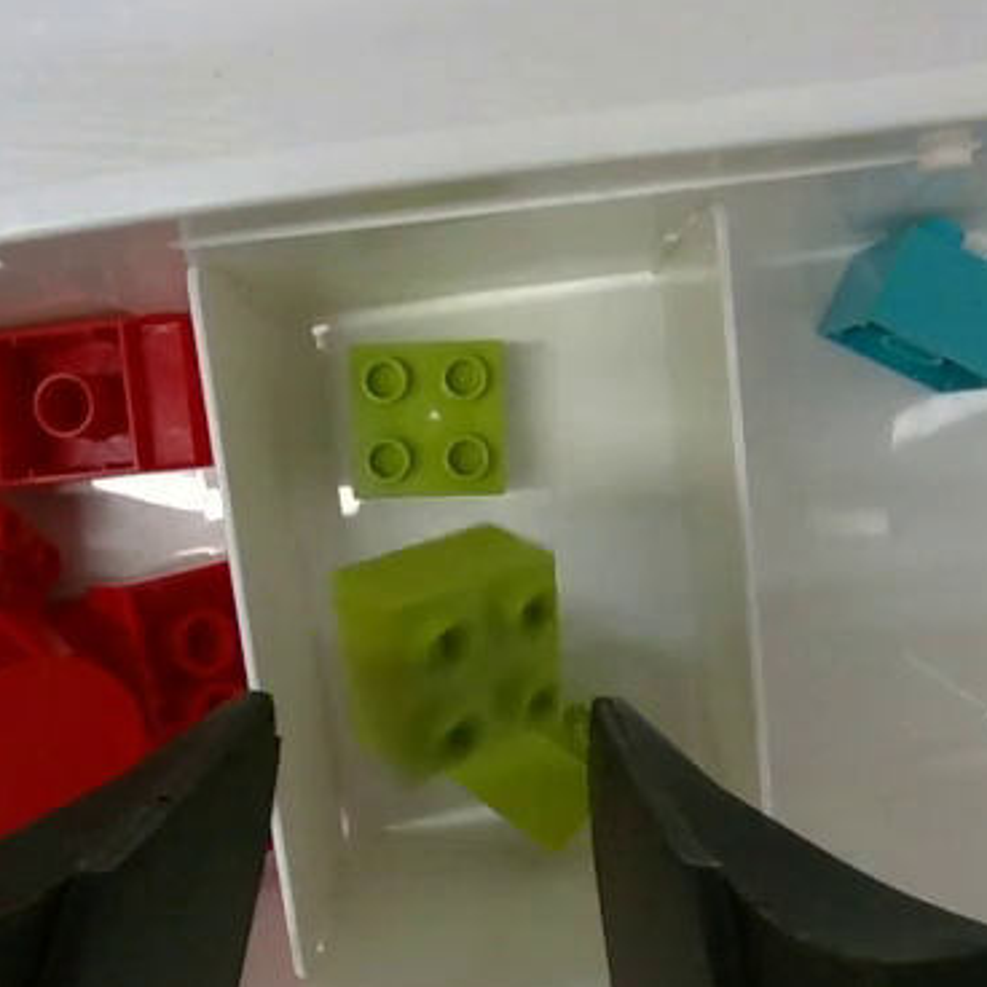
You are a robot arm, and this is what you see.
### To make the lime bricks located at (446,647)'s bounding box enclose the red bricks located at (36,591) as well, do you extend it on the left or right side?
Left.

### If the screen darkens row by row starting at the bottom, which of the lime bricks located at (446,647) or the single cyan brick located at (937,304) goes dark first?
The lime bricks.

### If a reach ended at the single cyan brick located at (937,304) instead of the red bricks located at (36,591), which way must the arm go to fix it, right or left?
Left.

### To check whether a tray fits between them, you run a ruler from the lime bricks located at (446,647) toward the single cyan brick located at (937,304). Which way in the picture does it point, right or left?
Right.

